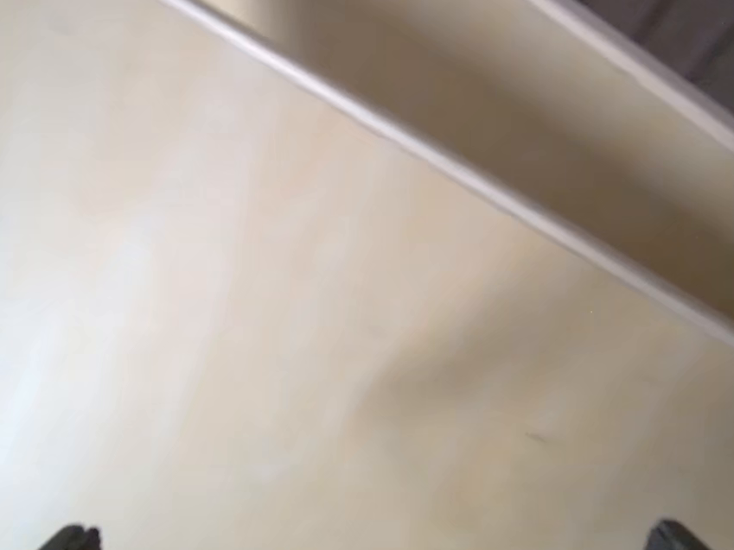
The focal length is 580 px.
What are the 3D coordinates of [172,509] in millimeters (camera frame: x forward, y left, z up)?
(154, 50, -55)

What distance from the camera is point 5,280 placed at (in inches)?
5.34

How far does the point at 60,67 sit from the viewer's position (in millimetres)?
115

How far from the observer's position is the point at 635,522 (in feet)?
0.458

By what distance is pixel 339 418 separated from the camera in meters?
0.138

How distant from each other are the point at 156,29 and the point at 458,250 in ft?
0.237

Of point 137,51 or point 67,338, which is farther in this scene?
point 67,338

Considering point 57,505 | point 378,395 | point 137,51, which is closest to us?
point 137,51

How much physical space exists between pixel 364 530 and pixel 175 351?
0.062 metres

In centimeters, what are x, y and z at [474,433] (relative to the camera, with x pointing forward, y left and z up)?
(13.5, -2.4, -3.3)

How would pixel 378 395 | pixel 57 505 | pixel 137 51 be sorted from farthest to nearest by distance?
1. pixel 57 505
2. pixel 378 395
3. pixel 137 51

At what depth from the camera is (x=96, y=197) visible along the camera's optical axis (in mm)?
125

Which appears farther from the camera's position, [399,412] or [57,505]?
[57,505]

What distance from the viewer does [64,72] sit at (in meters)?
0.116

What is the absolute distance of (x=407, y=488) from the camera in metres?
0.143

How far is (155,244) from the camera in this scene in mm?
127

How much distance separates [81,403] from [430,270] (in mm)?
91

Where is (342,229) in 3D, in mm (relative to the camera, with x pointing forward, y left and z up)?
(121, 5, 9)

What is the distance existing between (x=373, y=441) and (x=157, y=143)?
3.09 inches

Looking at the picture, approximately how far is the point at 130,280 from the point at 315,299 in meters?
0.042

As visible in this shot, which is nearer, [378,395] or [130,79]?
[130,79]

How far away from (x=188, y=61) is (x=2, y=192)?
0.172 ft

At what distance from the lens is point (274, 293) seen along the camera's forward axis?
0.421 ft
